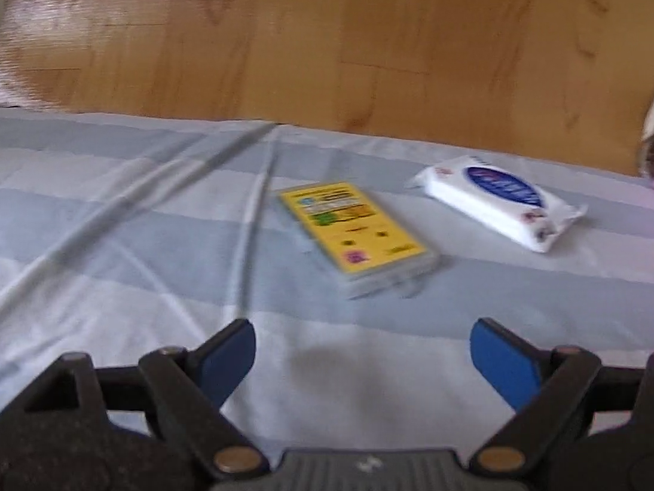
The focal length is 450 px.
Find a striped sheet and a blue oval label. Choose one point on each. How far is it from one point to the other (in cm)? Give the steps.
Striped sheet: pixel (34, 236), depth ≈ 19.4 cm
Blue oval label: pixel (509, 188), depth ≈ 29.2 cm
Difference across the image ≈ 28.0 cm
Depth difference = 29.2 - 19.4 = 9.8 cm
Total distance = sqrt(difference across the image^2 + depth difference^2) = sqrt(28.0^2 + 9.8^2) = 29.7 cm
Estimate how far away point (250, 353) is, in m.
0.14
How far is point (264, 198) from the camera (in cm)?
26.1
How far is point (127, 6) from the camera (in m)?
0.36
